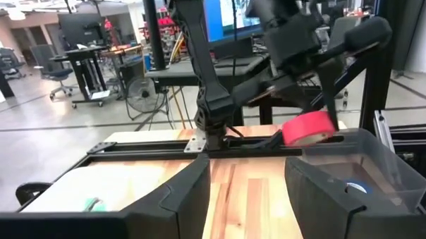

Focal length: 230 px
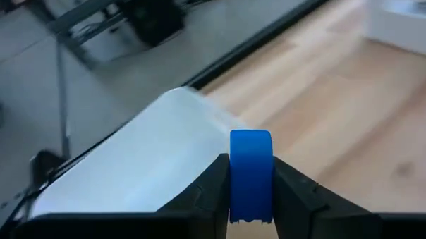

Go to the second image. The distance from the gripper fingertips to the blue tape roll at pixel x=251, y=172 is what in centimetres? 2.0 cm in a straight line.
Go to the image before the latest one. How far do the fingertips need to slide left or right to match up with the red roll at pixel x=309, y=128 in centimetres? Around 9.1 cm right.
